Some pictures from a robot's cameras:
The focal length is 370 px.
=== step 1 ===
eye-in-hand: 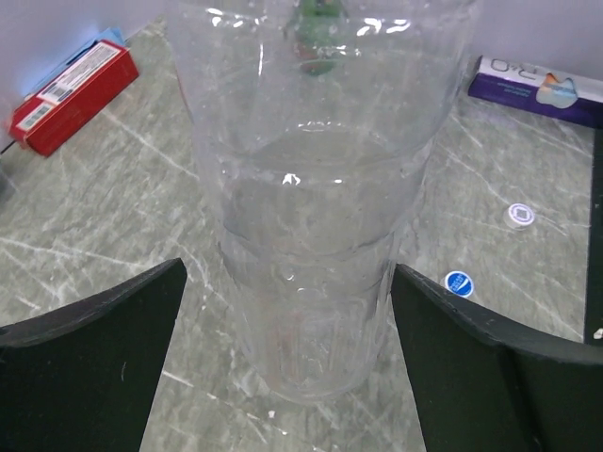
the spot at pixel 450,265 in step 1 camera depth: 40.1 cm
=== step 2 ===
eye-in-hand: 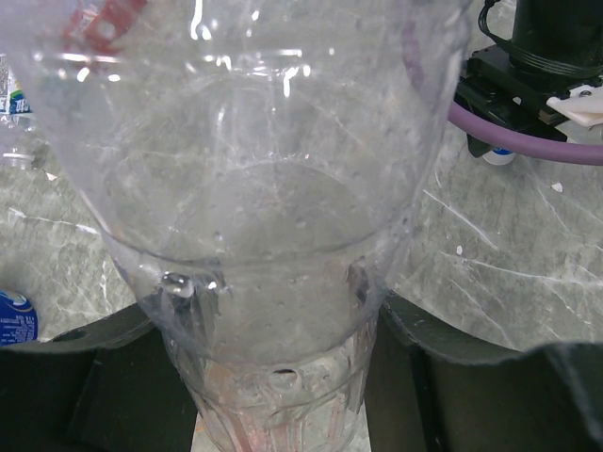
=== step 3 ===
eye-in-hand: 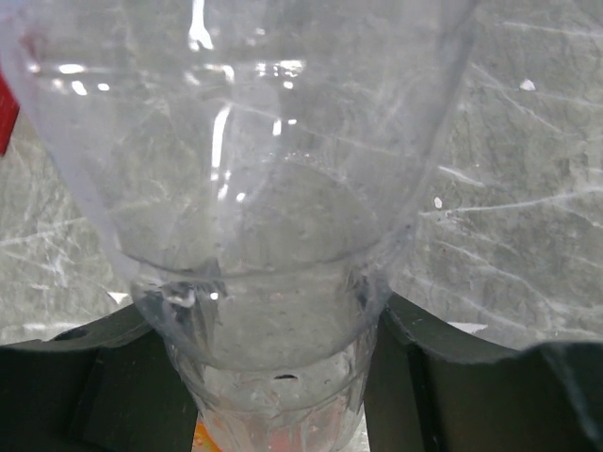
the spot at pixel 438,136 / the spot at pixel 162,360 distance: 25.8 cm
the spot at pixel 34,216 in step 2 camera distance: 45.1 cm
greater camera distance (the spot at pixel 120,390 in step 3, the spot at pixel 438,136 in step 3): The spot at pixel 438,136 in step 3
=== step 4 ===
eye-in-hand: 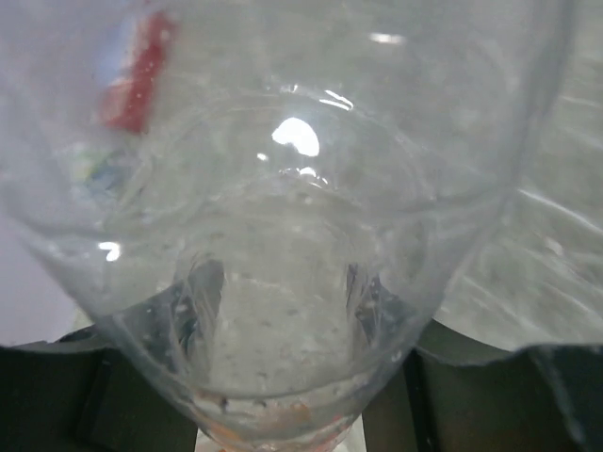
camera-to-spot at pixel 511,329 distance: 26.5 cm
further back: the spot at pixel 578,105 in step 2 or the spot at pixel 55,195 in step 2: The spot at pixel 55,195 in step 2
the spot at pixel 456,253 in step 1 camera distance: 40.8 cm
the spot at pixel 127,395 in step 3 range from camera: 7.1 cm
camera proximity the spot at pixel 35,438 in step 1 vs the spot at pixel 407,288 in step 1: The spot at pixel 35,438 in step 1
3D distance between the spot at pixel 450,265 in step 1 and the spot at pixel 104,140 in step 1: 45.9 cm
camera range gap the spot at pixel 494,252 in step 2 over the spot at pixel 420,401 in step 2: 26.2 cm
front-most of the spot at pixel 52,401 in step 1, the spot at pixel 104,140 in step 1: The spot at pixel 52,401 in step 1
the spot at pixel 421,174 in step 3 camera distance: 27.8 cm
